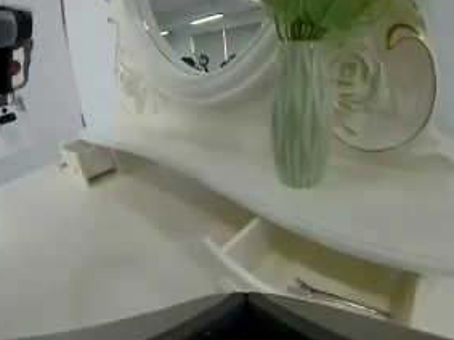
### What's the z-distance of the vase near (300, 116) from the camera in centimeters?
19.1 cm

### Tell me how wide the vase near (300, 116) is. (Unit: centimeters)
4.8 cm

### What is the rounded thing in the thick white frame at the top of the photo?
It is a mirror.

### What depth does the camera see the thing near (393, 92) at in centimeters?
21.2 cm

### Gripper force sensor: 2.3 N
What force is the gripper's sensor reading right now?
The gripper force sensor reads 2.3 N.

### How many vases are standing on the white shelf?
One

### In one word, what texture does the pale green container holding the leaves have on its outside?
Ridged

